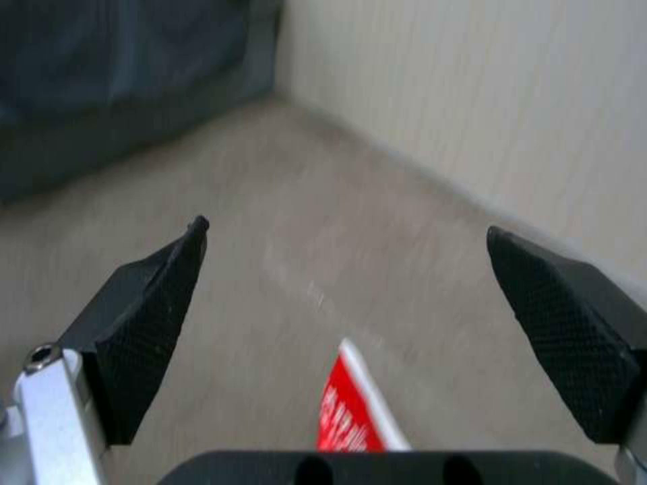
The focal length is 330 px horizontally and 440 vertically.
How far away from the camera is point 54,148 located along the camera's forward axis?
0.542 metres

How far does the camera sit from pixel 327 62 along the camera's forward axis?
2.775 ft

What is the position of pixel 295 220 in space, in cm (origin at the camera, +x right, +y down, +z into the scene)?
(-4.8, -2.9, 55.2)

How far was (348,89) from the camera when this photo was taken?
83.1cm

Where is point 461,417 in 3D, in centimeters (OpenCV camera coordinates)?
(15.5, 14.6, 36.6)

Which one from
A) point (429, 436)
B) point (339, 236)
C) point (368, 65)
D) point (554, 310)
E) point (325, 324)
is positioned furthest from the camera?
point (368, 65)

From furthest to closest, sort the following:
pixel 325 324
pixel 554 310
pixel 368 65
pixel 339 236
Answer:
pixel 368 65, pixel 339 236, pixel 325 324, pixel 554 310

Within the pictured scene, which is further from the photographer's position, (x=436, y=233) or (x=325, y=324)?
(x=436, y=233)

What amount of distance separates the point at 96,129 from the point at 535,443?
0.762 meters

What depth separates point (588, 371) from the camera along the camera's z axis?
0.254 ft

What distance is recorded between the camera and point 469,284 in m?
0.502

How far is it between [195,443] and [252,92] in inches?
27.62

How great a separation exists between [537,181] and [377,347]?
453 mm

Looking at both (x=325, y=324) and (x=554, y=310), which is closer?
(x=554, y=310)

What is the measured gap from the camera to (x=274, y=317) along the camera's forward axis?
42.4 cm

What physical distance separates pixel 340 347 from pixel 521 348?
0.813 ft

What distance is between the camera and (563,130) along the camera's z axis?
0.581 metres

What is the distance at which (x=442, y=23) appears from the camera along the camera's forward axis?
25.61 inches

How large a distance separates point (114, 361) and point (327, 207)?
522 mm

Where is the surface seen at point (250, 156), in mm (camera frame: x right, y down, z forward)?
(-149, -131, 664)

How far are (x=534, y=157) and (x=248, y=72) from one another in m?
0.676

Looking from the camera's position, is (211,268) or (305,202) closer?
(211,268)

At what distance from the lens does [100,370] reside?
2.67 inches
